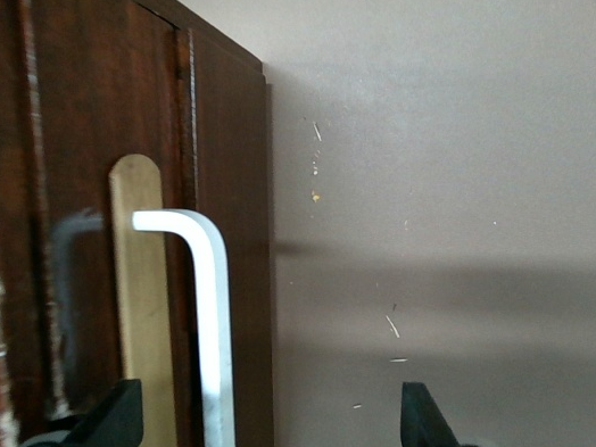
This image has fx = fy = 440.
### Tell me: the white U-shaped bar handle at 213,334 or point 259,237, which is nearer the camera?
the white U-shaped bar handle at 213,334

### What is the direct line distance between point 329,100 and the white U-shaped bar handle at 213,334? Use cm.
19.0cm

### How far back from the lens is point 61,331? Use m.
0.131m

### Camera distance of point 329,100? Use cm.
29.4cm

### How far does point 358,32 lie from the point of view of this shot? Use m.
0.284m

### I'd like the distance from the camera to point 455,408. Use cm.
29.5cm

